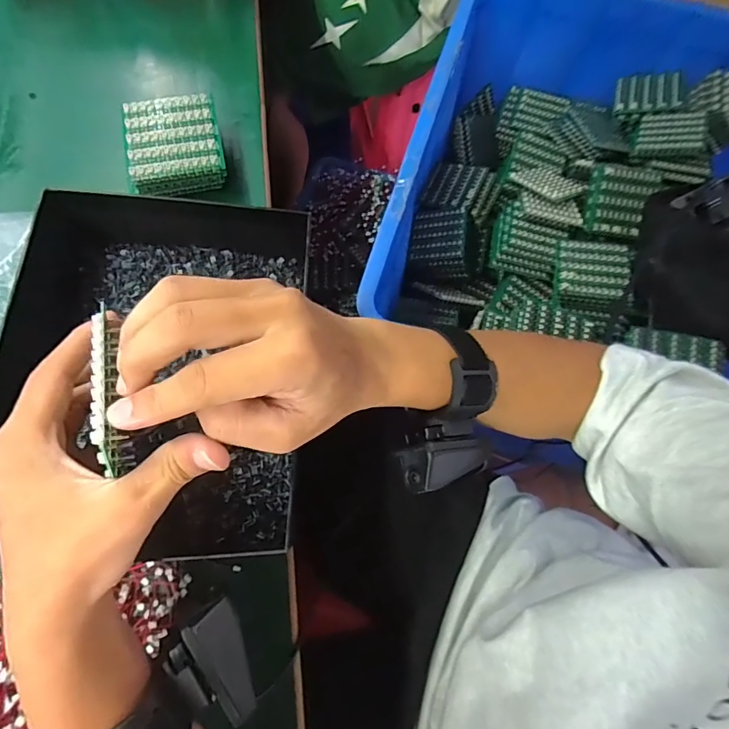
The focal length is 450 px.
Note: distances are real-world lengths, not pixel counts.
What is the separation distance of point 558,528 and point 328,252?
53.7cm

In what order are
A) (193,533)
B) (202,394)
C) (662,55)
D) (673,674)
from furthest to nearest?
1. (662,55)
2. (193,533)
3. (673,674)
4. (202,394)

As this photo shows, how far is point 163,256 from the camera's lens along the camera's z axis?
35.8cm

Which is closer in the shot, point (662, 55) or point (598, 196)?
point (598, 196)

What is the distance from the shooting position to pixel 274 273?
0.38 metres

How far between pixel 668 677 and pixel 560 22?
2.784 feet

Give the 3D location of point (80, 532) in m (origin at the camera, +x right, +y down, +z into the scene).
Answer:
(-0.120, 0.071, 0.191)

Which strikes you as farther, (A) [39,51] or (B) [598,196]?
(B) [598,196]

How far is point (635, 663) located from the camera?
0.26m

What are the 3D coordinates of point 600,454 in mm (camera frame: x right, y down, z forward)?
(158, 60, 301)

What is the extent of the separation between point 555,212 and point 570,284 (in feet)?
0.44

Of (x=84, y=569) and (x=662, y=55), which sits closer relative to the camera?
(x=84, y=569)

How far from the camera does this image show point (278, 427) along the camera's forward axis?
20.2 centimetres

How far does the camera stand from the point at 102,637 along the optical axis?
8.04 inches

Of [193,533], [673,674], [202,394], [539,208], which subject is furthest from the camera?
[539,208]

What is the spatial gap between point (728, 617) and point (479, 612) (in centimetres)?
24.7

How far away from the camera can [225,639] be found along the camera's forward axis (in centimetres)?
24.2

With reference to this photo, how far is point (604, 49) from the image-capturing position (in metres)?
0.69

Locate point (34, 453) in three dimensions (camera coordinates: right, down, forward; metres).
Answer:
(-0.144, 0.039, 0.196)

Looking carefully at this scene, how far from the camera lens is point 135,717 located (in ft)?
0.66

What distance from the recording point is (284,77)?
34.10 inches

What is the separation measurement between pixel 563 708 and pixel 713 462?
0.633 feet

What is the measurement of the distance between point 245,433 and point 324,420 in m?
0.04
